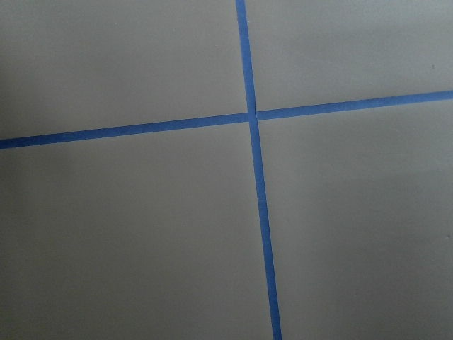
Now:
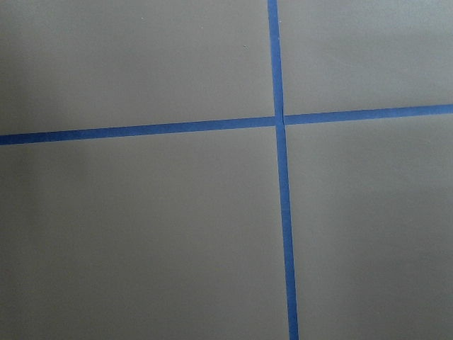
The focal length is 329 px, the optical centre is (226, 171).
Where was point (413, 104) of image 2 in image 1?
[380, 95]
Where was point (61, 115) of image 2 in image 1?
[42, 119]
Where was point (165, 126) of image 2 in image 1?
[143, 126]
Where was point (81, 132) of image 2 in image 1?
[63, 135]
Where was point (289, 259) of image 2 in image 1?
[267, 248]
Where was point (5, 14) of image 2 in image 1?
out of view
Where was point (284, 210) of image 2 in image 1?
[260, 201]
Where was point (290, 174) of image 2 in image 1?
[265, 167]
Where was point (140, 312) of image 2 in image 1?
[127, 305]
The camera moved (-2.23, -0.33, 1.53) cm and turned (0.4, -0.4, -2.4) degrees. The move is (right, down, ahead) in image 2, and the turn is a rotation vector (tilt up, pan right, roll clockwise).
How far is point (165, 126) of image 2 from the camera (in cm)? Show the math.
Match in image 1: (143, 126)
Lens distortion: small
Corrected for the turn = (143, 126) rotated by (-0.4, 0.4, 2.4) degrees = (147, 125)
Shift in x = 147 − 165 = -18 px
Pixels from centre = 147 − 226 = -79 px
Depth = (focal length × move right − pixels from centre × move ahead) / shift = (329 × (-2.23) − (-79) × 1.53) / (-18) = (-733.67 − (-120.87)) / (-18) = -612.8 / (-18) = 34.0 cm
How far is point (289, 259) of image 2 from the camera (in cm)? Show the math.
Match in image 1: (267, 248)
Lens distortion: small
Corrected for the turn = (267, 248) rotated by (-0.4, 0.4, 2.4) degrees = (266, 252)
Shift in x = 266 − 289 = -23 px
Pixels from centre = 266 − 226 = 40 px
Depth = (focal length × move right − pixels from centre × move ahead) / shift = (329 × (-2.23) − 40 × 1.53) / (-23) = (-733.67 − 61.2) / (-23) = -794.87 / (-23) = 34.6 cm
